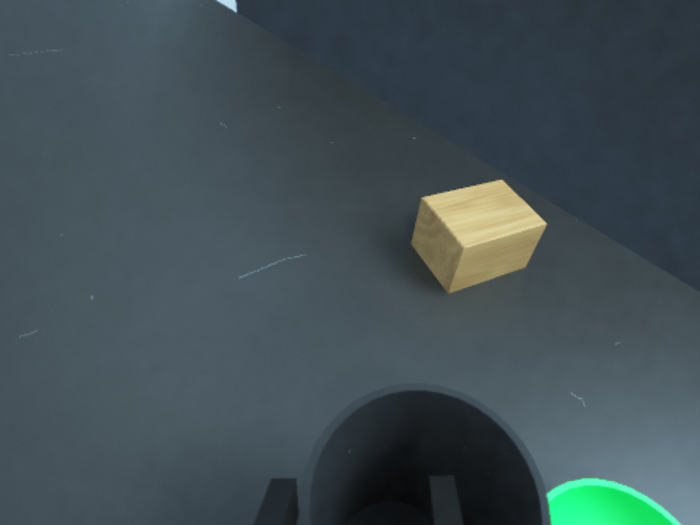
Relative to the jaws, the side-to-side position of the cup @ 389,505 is 0.7 centimeters right.
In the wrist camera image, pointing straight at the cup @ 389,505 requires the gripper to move down.
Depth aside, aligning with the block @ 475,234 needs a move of 6.4 centimeters right and 5.4 centimeters up.
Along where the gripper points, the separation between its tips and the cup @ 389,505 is 6.9 centimeters.
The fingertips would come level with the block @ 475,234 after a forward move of 18.1 centimeters.
